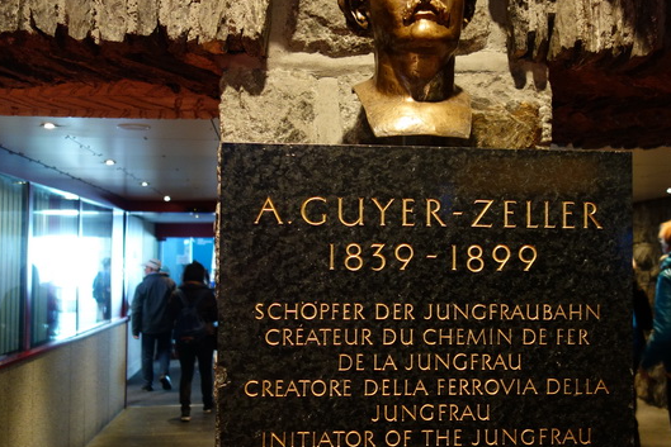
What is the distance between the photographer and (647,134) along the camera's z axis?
85.8 inches

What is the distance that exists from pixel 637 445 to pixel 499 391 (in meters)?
4.07

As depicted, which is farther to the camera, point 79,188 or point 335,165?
point 79,188

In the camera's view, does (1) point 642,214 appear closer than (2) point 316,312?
No

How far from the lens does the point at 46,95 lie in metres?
1.92

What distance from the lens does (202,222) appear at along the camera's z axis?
10.3m

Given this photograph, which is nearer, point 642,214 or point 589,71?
point 589,71

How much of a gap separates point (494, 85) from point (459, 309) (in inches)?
23.5

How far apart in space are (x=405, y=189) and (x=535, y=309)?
1.05 feet

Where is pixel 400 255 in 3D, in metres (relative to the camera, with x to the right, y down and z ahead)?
(0.12, 0.06, 1.26)

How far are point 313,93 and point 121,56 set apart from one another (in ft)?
1.38

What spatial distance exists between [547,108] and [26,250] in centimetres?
377

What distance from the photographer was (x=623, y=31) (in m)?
1.52

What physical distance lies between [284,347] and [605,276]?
59 cm

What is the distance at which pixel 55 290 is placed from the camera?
16.7 feet

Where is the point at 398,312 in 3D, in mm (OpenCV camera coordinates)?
(113, 157, 1259)

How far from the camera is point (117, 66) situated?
5.43 feet

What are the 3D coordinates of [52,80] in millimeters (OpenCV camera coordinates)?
(-674, -343, 1762)

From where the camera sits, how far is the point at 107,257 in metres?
6.71

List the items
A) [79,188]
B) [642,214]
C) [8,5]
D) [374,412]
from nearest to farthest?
[374,412] < [8,5] < [79,188] < [642,214]

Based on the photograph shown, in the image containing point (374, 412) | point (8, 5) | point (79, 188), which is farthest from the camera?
point (79, 188)

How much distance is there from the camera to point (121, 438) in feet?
18.7

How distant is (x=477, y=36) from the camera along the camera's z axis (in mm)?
1618
